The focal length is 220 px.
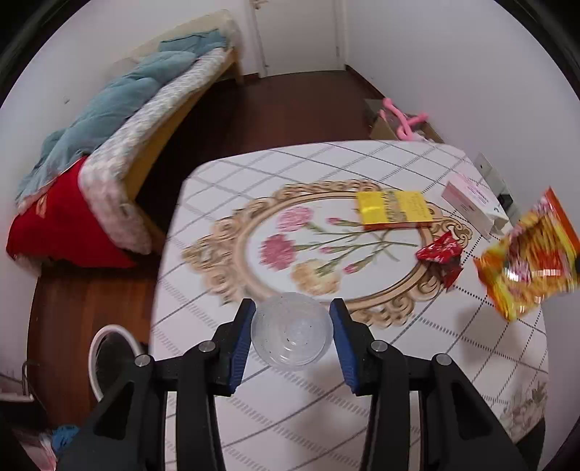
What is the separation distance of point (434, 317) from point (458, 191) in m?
0.180

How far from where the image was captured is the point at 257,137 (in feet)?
3.792

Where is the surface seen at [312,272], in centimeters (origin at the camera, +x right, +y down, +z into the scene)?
(2.3, 2.9, 24.4)

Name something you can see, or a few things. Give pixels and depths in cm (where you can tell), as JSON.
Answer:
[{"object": "white bin", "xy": [109, 357]}, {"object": "white carton", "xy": [475, 203], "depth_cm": 22.4}, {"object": "table", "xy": [254, 417], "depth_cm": 17.0}, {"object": "clear plastic cup", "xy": [292, 332]}, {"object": "yellow packet", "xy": [393, 208], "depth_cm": 25.9}, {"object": "red crumpled wrapper", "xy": [440, 255], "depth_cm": 20.5}]

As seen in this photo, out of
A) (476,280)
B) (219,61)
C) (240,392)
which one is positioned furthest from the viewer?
(219,61)

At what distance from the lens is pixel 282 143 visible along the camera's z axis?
1096 millimetres

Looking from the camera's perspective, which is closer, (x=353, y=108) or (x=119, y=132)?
(x=119, y=132)

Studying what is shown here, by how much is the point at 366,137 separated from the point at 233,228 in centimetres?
107.4

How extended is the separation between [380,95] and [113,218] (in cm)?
173.2

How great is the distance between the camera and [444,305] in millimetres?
201

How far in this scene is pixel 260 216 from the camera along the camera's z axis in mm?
293

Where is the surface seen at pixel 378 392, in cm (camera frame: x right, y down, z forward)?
(2.6, 4.4, 5.2)

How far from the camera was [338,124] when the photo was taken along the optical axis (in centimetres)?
115.2

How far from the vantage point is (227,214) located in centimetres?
30.3

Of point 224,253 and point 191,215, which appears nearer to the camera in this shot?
point 224,253

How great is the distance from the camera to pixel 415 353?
0.598ft

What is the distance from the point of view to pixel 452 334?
183mm

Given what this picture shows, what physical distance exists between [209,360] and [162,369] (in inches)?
0.81
